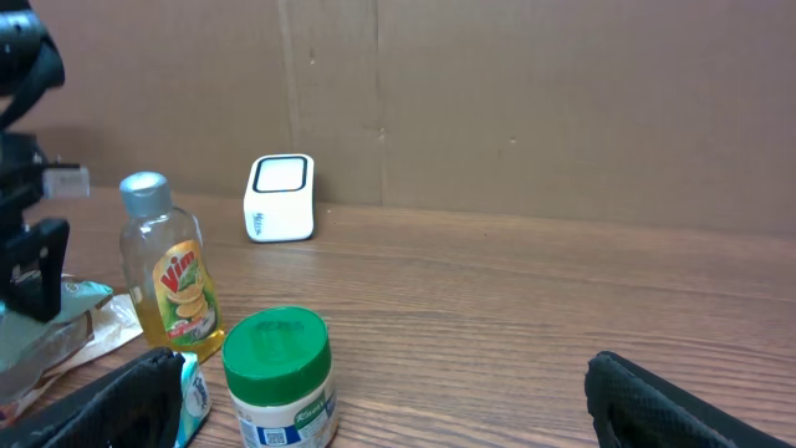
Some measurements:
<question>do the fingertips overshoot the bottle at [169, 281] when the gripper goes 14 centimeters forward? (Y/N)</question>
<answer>N</answer>
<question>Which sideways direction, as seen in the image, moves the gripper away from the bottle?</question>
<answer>right</answer>
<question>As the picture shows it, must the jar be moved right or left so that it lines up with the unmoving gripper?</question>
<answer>right</answer>
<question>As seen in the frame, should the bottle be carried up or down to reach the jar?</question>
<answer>down</answer>
